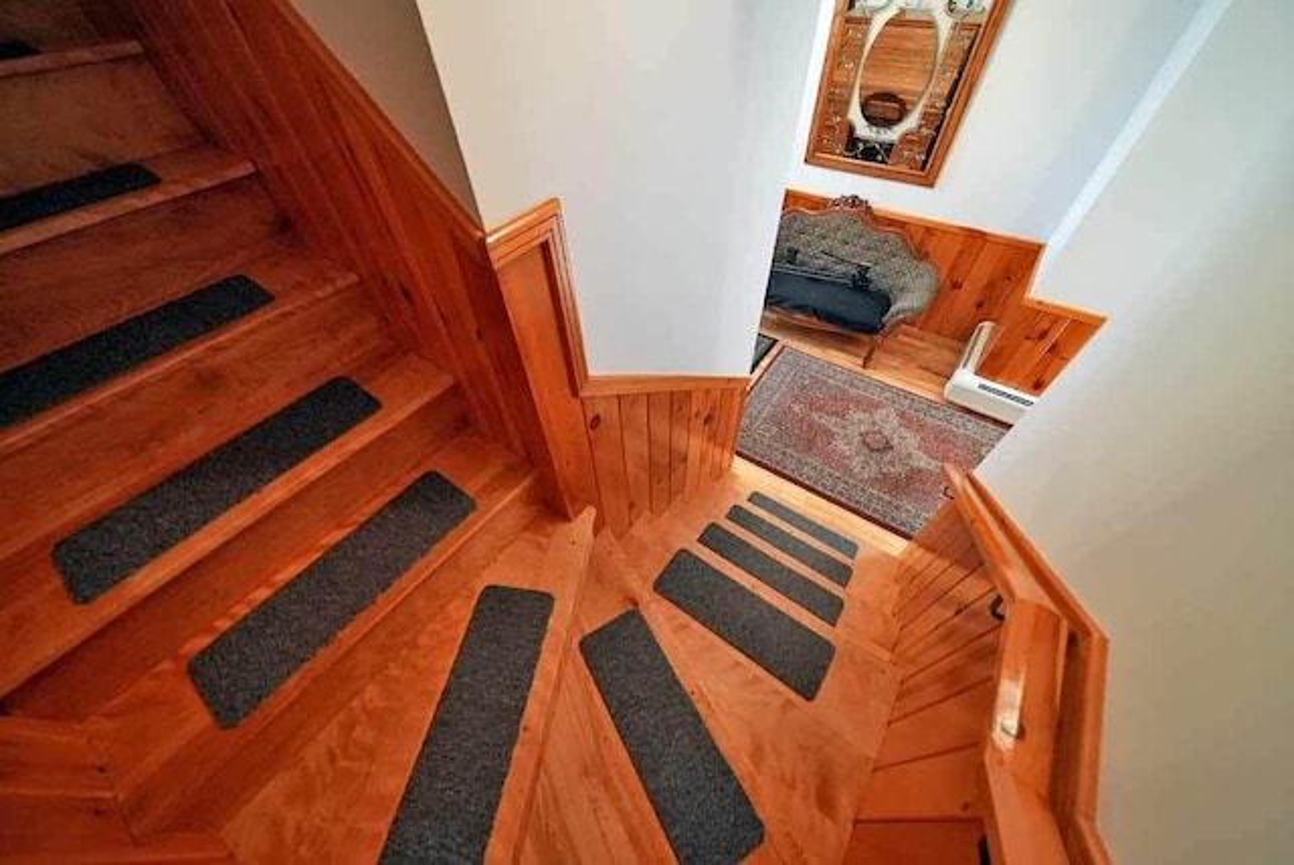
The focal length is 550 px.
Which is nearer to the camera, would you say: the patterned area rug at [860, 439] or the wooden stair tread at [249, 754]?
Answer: the wooden stair tread
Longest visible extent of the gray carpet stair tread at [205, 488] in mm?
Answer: 655 mm
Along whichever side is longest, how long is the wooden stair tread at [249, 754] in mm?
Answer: 916 mm
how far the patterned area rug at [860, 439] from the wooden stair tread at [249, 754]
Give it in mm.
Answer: 2826 mm
